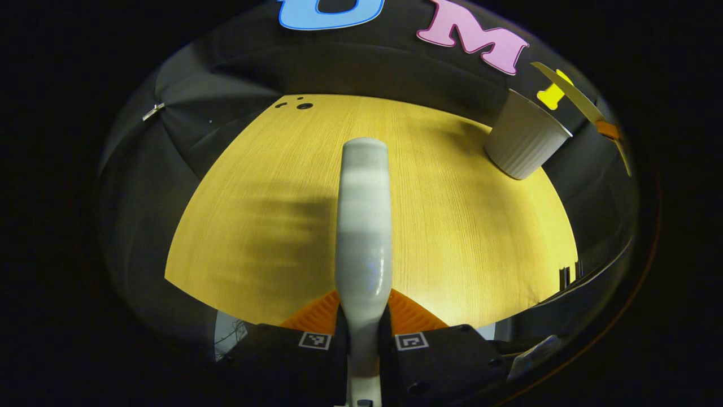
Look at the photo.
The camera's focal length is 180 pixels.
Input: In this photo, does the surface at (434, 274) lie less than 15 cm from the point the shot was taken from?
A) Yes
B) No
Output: B) No
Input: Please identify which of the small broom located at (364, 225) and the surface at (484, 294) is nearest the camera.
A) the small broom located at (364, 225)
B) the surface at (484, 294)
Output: A) the small broom located at (364, 225)
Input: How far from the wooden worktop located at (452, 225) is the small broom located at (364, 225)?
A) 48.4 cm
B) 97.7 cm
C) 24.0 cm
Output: C) 24.0 cm
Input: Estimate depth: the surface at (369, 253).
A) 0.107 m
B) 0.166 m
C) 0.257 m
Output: A) 0.107 m
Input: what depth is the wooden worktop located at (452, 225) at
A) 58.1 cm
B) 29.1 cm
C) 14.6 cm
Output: B) 29.1 cm
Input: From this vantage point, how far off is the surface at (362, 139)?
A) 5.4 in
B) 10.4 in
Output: A) 5.4 in
